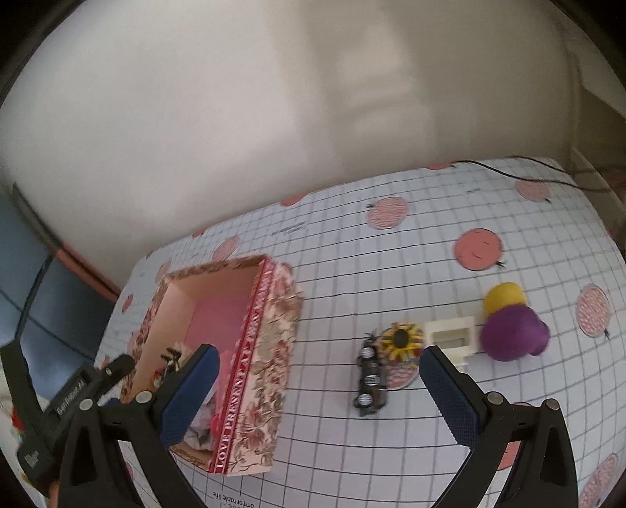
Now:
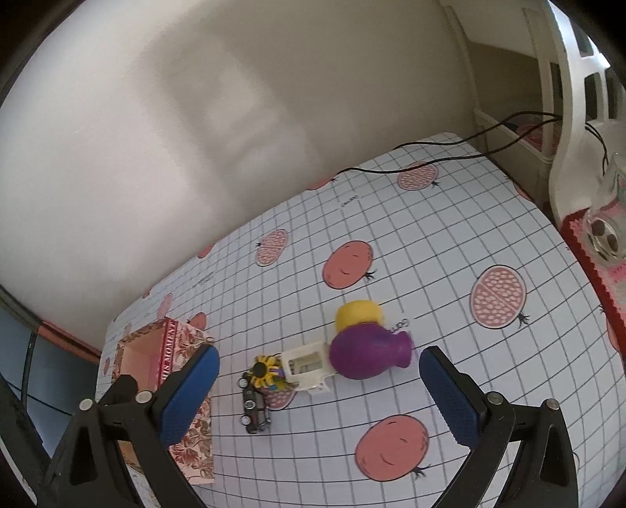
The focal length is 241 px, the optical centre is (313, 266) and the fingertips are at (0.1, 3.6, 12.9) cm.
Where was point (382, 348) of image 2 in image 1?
[530, 333]
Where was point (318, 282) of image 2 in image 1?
[449, 258]
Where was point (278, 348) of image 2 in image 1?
[402, 319]
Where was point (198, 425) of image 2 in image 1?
[273, 398]
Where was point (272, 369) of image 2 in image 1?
[416, 340]
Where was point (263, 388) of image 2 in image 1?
[396, 361]
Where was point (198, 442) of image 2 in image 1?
[268, 421]
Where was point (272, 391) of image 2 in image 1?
[393, 367]
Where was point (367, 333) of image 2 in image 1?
[527, 313]
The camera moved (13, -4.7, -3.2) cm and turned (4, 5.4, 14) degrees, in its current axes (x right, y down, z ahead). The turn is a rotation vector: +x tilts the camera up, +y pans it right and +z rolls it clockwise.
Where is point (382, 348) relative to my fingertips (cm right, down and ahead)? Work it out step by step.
Match in image 1: (530, 333)
Lens distortion: too large to triangulate
Depth by eye ≈ 18.0 cm
Right of the camera ≈ 5.6 cm
Down from the camera ≈ 6.6 cm
Offset = (right, down, depth) − fingertips = (5.6, 6.6, 18.0) − (0.1, 3.6, 12.9) = (5.5, 3.0, 5.1) cm
Between the fingers? no
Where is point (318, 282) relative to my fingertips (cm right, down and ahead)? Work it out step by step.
Match in image 1: (449, 258)
Lens distortion: too large to triangulate
Depth by eye ≈ 30.8 cm
Right of the camera = (x − centre x) × depth ÷ focal length = (318 − 313) × 30.8 ÷ 241 = 0.6 cm
Down from the camera = (y − centre y) × depth ÷ focal length = (282 − 266) × 30.8 ÷ 241 = 2.0 cm
Offset = (right, down, depth) − fingertips = (0.6, 2.0, 30.8) − (0.1, 3.6, 12.9) = (0.5, -1.6, 17.9) cm
Between the fingers? no
